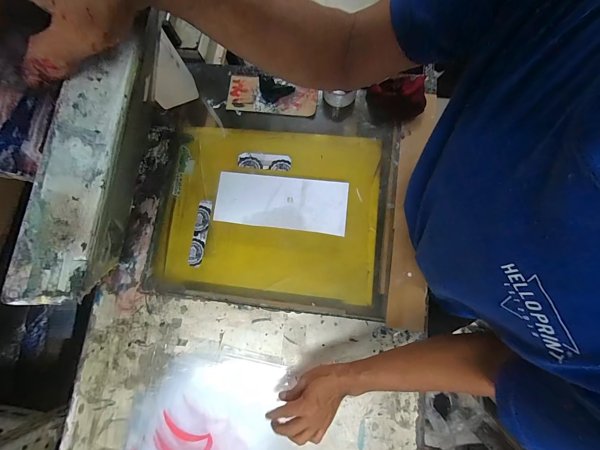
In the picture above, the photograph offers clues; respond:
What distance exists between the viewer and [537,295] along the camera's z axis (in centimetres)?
20.0

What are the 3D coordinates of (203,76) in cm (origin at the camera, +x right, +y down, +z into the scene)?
(-24.3, -37.5, 64.8)

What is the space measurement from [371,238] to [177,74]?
0.556 metres

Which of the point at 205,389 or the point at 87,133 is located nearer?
the point at 87,133

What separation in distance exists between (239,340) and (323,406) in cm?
20.9

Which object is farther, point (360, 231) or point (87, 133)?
point (360, 231)

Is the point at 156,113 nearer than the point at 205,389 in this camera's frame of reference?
No

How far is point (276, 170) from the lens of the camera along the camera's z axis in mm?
597

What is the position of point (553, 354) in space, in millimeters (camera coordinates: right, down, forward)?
(196, 100, 198)

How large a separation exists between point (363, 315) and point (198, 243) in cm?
39.1

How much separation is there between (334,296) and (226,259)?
0.870ft

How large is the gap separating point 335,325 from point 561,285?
0.405 meters

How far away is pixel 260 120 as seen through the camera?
0.626m

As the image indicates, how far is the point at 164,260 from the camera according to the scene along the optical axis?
1.977ft

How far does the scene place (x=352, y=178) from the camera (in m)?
0.621

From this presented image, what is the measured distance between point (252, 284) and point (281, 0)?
1.668ft

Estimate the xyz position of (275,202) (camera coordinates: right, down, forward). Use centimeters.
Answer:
(-5.5, -5.0, 58.3)

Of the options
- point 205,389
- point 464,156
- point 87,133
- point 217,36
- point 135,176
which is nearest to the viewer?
point 87,133

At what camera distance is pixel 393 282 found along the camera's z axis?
542 millimetres

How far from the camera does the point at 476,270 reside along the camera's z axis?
10.15 inches

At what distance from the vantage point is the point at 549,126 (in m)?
0.175

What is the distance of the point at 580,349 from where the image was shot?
179mm

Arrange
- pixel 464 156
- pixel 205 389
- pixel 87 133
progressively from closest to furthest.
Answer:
pixel 87 133 → pixel 464 156 → pixel 205 389
